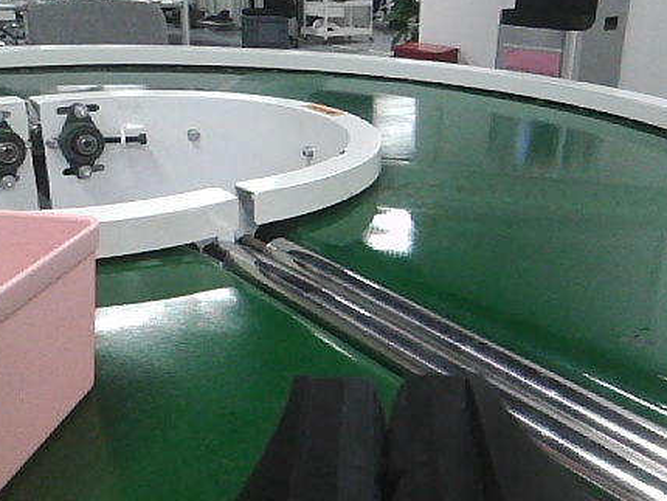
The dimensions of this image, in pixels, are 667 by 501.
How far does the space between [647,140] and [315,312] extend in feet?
2.33

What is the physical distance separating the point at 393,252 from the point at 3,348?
37.8 centimetres

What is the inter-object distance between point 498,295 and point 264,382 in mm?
216

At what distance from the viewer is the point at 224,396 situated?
0.46 m

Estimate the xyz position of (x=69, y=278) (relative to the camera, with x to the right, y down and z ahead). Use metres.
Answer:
(-0.137, 0.014, 0.412)

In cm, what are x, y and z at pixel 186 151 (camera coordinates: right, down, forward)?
(-21.6, -14.7, 114.5)

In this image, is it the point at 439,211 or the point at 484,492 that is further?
the point at 439,211

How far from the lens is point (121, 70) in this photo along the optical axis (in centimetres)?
155.0

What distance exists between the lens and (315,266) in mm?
644

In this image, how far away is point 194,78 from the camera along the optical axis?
4.937ft

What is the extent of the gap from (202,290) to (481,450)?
50.9cm

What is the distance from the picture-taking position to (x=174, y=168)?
115.1 cm

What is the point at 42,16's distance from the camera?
2198 mm

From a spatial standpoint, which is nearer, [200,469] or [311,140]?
[200,469]

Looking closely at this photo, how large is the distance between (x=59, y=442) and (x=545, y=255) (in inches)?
16.85

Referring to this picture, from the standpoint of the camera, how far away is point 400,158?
967mm

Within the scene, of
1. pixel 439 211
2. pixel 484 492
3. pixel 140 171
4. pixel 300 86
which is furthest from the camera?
pixel 300 86

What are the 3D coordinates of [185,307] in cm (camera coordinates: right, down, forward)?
(-10.6, 4.1, 56.4)

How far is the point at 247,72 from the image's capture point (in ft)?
5.15

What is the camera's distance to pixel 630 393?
466 millimetres

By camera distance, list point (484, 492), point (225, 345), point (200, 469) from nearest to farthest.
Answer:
point (484, 492)
point (200, 469)
point (225, 345)

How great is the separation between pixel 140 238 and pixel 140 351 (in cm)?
15.2

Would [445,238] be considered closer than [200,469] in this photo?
No
